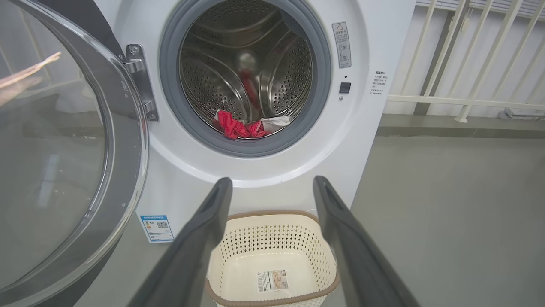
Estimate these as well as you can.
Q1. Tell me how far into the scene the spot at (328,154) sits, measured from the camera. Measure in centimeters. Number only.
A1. 51

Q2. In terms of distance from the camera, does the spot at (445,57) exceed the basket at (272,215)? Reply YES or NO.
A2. YES.

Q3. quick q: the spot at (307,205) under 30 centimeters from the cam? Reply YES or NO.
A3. NO.

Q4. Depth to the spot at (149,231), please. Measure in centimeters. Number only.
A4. 58

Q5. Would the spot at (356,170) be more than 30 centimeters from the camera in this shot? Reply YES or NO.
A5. YES.

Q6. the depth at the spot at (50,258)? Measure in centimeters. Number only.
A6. 23

